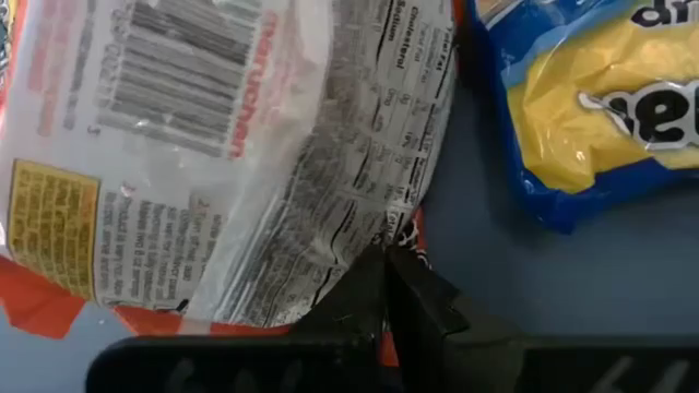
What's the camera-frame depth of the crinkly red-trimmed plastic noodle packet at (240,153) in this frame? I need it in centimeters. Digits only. 7.3
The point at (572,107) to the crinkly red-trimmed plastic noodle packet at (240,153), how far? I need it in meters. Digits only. 0.070
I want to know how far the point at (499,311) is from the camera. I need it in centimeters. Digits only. 9.1
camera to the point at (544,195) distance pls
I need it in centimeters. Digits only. 8.0
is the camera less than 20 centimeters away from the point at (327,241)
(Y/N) Y
